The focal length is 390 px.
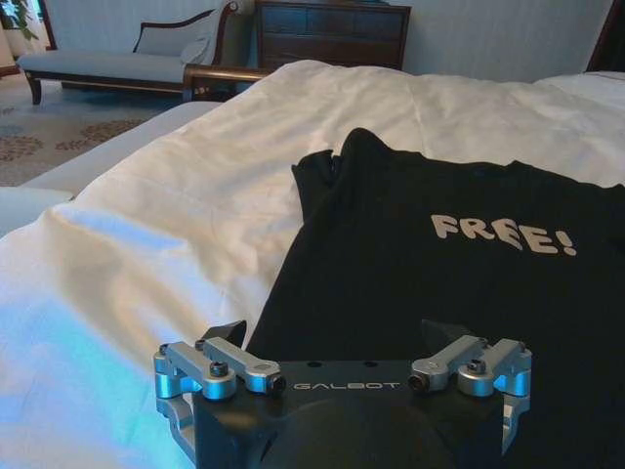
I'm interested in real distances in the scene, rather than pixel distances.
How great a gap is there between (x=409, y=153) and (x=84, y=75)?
3372 mm

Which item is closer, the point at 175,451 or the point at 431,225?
the point at 175,451

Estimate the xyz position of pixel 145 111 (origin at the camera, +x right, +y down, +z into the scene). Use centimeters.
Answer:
(-142.7, -107.8, 323.6)

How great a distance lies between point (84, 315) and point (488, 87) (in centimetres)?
150.0

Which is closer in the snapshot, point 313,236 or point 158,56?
point 313,236

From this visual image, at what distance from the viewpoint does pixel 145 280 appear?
0.348 meters

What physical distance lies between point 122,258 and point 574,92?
1.580m

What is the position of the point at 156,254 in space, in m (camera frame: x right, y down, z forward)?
(-0.153, 0.015, 0.375)

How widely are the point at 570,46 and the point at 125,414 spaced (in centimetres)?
406.0

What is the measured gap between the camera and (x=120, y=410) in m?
0.252

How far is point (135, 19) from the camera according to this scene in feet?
11.490

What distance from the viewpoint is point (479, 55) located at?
3288 mm

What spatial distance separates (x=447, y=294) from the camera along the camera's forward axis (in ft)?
1.230

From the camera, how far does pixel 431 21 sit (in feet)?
10.543

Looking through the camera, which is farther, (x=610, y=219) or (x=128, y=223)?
(x=610, y=219)

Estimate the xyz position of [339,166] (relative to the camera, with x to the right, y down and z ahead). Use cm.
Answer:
(3.5, -10.2, 53.8)

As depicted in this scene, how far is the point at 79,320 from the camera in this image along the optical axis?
0.287 metres

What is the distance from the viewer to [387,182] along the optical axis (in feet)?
1.827

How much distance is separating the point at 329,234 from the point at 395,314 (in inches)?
4.82

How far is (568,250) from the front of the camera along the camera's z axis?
454 mm

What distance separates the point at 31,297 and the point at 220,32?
9.785ft

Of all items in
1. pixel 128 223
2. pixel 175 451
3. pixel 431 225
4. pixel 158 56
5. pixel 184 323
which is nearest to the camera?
pixel 175 451

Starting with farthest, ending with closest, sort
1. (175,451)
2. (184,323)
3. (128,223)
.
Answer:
(128,223) > (184,323) > (175,451)
